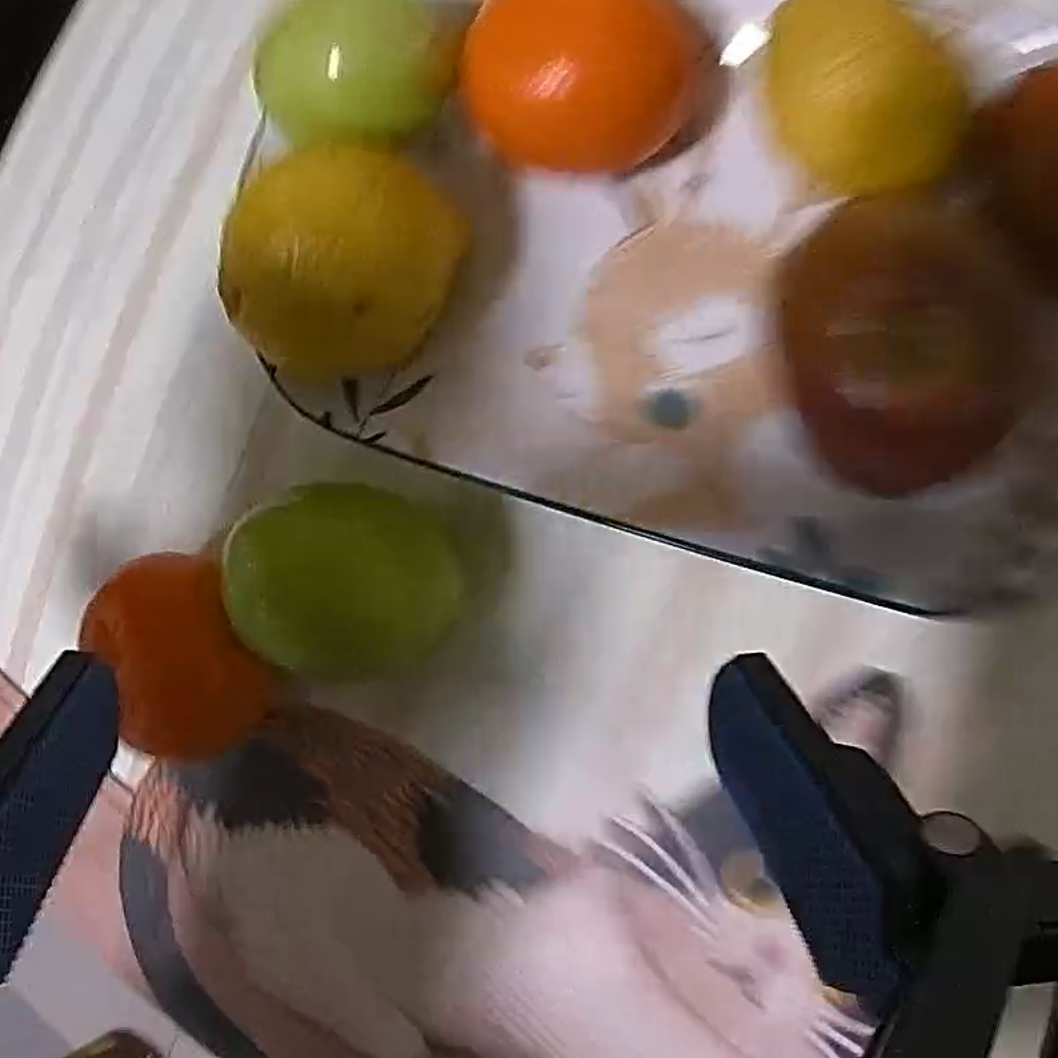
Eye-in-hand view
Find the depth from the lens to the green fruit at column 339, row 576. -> The camera is 0.195 metres from the green fruit at column 339, row 576.
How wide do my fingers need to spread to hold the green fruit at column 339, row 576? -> It's about 0.061 metres across.
